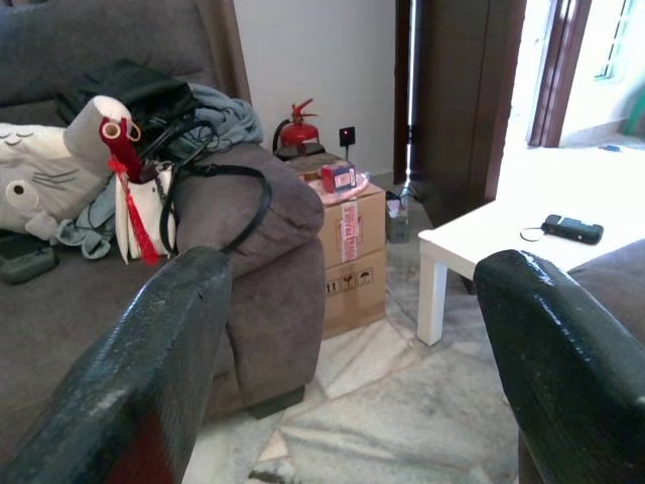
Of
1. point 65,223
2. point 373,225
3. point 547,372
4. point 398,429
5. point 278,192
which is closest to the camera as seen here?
point 547,372

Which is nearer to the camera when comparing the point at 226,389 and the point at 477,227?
the point at 226,389

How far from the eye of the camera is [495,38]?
3.396ft

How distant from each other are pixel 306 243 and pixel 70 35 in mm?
809

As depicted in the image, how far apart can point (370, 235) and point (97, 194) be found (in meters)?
0.668

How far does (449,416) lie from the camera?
3.192 feet

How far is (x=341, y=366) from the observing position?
112.7cm

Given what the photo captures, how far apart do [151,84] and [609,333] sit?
0.999 meters

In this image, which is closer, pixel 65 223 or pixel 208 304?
pixel 208 304

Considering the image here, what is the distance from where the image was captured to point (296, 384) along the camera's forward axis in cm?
95.9

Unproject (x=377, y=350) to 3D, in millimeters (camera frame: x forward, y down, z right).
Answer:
(1168, 321, 152)

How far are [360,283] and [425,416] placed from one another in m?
0.387

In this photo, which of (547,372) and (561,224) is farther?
(561,224)

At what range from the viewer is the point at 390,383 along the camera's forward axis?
3.500 feet

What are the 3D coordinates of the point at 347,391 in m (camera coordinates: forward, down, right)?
(1.054, 0.396, 0.060)

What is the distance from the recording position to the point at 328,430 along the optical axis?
966 mm

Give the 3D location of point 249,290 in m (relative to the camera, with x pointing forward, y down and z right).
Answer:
(0.795, 0.102, -0.145)

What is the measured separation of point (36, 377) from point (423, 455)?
77.3 cm

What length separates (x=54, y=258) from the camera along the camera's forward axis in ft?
2.685

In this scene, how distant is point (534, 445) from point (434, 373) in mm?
1090

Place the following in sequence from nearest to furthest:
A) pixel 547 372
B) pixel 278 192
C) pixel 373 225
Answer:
pixel 547 372 → pixel 278 192 → pixel 373 225

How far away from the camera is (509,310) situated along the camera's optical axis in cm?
8.4

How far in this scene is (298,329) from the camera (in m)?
0.888
